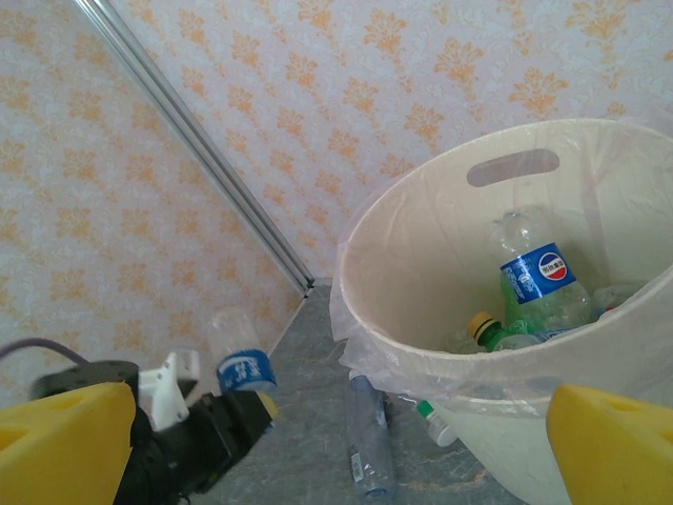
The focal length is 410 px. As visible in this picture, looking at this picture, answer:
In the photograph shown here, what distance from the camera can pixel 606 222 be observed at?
0.390m

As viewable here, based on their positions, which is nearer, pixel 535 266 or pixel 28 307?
pixel 535 266

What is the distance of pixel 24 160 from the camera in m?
0.580

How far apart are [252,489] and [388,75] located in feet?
2.004

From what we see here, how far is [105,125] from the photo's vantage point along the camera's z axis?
66.3 centimetres

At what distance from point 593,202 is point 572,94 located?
135 millimetres

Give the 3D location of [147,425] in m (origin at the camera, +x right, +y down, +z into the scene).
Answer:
(-0.160, 0.146, 0.338)

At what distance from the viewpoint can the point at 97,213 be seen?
0.650 meters

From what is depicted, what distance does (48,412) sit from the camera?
0.247 feet

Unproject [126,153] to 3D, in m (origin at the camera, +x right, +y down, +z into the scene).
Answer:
(-0.361, -0.162, 0.688)

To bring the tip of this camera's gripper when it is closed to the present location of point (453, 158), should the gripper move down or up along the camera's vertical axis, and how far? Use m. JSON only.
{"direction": "up", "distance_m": 0.129}

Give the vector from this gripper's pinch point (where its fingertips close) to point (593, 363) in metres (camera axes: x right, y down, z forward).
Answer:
(0.136, 0.026, 0.126)

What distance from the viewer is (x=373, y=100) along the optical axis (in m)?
0.562

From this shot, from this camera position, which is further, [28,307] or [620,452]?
[28,307]

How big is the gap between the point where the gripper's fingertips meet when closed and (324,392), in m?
0.609

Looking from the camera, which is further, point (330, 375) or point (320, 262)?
point (320, 262)

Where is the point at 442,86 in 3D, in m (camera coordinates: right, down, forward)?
(0.125, -0.200, 0.504)

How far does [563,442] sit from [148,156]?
76.4 centimetres

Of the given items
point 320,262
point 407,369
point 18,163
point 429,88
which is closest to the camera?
point 407,369

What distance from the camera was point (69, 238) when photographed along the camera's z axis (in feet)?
2.033

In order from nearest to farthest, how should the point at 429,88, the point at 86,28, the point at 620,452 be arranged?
the point at 620,452 < the point at 429,88 < the point at 86,28

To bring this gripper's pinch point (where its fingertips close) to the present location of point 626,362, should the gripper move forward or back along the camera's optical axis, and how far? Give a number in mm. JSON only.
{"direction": "forward", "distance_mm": 127}

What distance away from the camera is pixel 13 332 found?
562 mm

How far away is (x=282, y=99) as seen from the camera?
2.076 ft

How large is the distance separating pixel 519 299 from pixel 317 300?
52.1 cm

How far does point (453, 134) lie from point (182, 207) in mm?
499

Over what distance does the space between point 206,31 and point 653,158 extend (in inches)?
23.03
